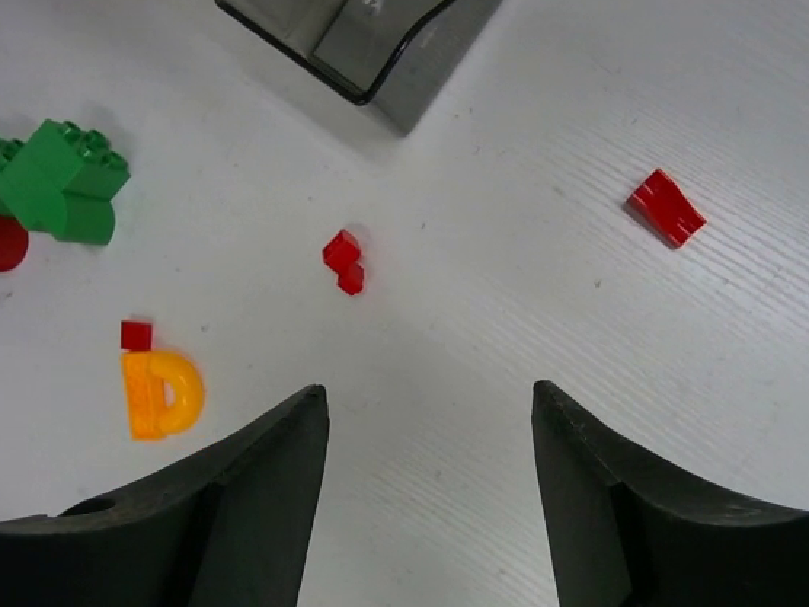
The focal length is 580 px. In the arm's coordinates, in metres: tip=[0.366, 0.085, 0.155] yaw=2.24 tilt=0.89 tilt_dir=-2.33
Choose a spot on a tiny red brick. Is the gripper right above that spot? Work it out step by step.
Tiny red brick: at (658, 201)
Going straight down, the gripper lands at: (487, 362)
Error right in the picture ≈ 0.078 m
Error up in the picture ≈ 0.072 m
Picture right, in the arm's axes = (cos(yaw), sin(yaw)) = (cos(2.24), sin(2.24)) = (-0.620, 0.784)
Picture up, in the arm's axes = (-sin(yaw), cos(yaw)) = (-0.784, -0.620)
Move = error right × picture right + error up × picture up = 0.078 × (-0.620, 0.784) + 0.072 × (-0.784, -0.620) = (-0.105, 0.017) m
Goal = tip + move = (0.366, 0.085) + (-0.105, 0.017) = (0.261, 0.102) m
Length of the move = √((-0.105)² + 0.017²) = 0.106 m
Lined up (within 0.02 m)? 0.106 ≥ 0.02, so no
